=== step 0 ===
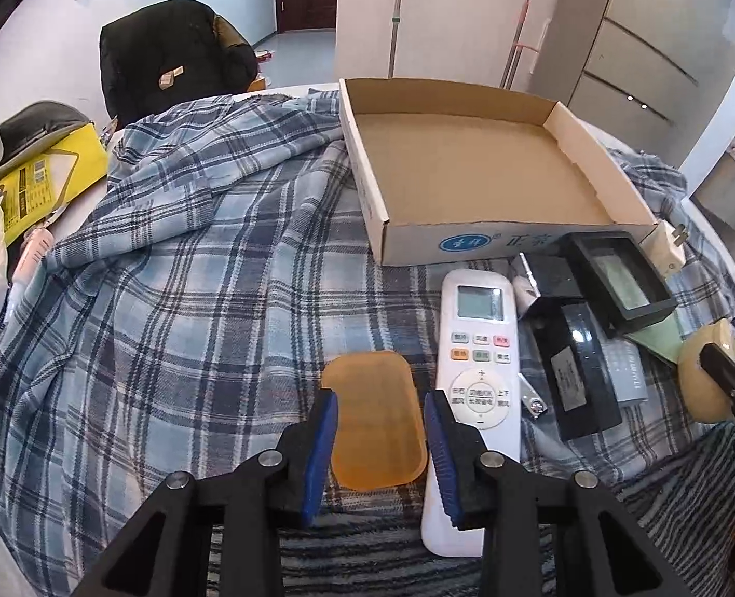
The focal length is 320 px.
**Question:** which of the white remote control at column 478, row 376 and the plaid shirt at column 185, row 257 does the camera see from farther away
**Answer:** The plaid shirt

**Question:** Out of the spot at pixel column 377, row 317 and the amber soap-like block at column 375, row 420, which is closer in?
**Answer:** The amber soap-like block at column 375, row 420

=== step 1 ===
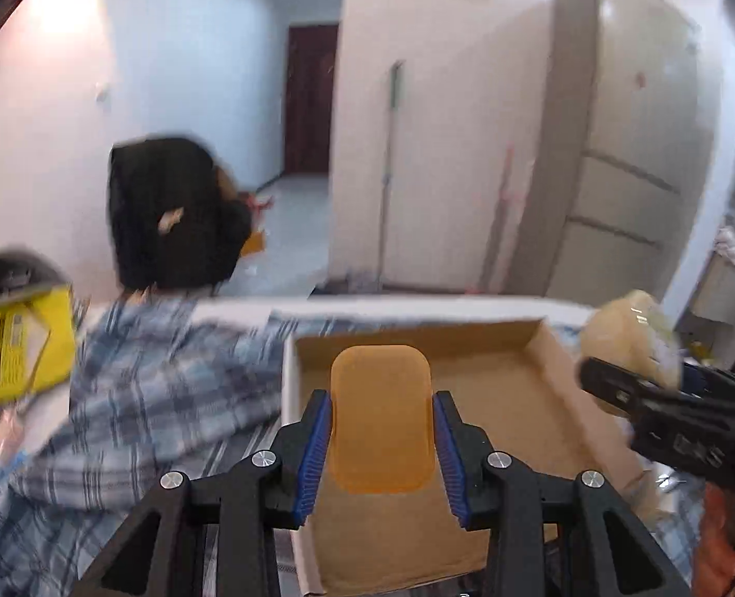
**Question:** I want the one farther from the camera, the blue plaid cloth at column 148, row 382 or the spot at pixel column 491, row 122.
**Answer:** The spot at pixel column 491, row 122

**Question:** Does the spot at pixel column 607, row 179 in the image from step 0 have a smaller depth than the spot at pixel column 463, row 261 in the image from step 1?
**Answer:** Yes

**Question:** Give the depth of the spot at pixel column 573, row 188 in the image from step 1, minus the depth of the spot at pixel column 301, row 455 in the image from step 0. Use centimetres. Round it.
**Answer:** 82 centimetres

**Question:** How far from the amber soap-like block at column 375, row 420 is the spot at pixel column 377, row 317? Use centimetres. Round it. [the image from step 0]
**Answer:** 6 centimetres

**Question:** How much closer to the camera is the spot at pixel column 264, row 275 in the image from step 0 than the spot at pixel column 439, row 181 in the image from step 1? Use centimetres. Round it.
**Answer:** 119 centimetres

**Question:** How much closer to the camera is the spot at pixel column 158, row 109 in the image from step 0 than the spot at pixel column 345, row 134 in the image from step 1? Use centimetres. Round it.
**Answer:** 43 centimetres

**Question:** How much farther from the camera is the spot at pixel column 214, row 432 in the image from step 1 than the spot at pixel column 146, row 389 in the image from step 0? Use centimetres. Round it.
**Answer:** 7 centimetres

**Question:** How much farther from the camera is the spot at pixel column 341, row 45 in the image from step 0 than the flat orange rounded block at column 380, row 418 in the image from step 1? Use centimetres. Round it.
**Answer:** 102 centimetres

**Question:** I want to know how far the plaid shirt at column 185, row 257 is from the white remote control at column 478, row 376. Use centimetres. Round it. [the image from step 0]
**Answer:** 19 centimetres

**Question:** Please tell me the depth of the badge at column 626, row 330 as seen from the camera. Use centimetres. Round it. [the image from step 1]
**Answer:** 12 centimetres

